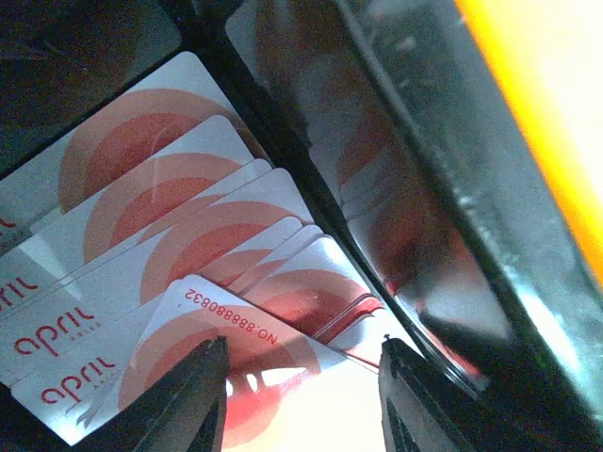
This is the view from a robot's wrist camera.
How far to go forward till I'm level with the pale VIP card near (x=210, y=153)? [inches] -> That'd be 0.7 inches.
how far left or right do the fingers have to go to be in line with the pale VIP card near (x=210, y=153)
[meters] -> That's 0.023 meters to the left.
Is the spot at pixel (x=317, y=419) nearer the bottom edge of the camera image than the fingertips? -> Yes.
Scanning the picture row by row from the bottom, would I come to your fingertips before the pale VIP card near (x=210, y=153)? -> Yes.
